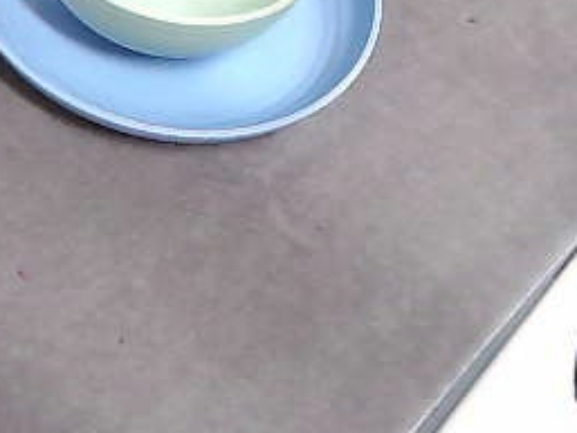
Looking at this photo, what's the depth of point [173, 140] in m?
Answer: about 0.428 m
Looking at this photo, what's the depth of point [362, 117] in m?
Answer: about 0.483 m
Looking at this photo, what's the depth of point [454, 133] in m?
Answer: about 0.493 m
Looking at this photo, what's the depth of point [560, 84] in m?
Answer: about 0.529 m
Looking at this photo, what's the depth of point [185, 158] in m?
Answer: about 0.443 m
